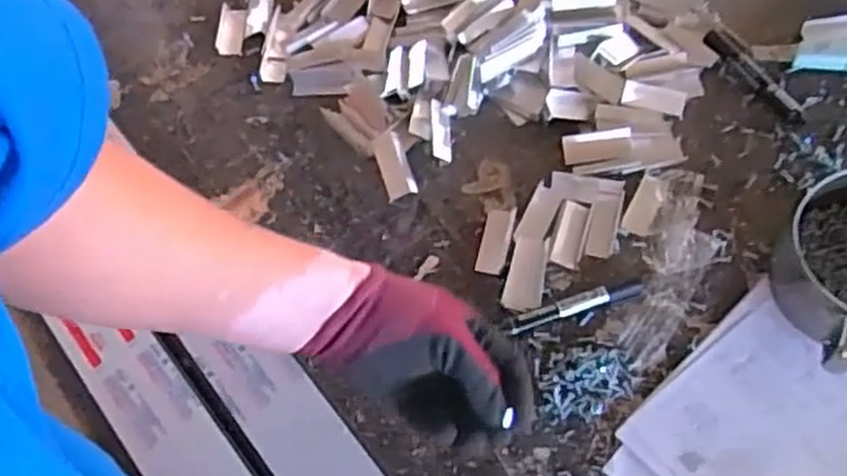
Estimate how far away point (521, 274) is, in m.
0.727
